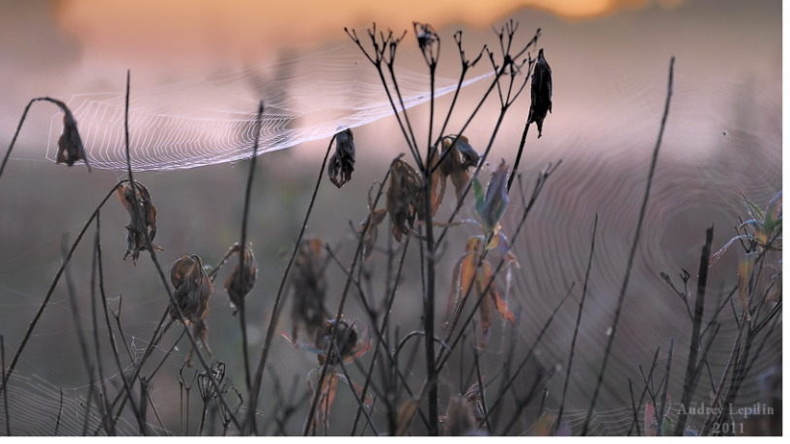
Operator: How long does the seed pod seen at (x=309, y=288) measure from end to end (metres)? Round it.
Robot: It comes to about 0.08 m.
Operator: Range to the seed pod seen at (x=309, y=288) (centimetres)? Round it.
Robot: It's 97 cm away.
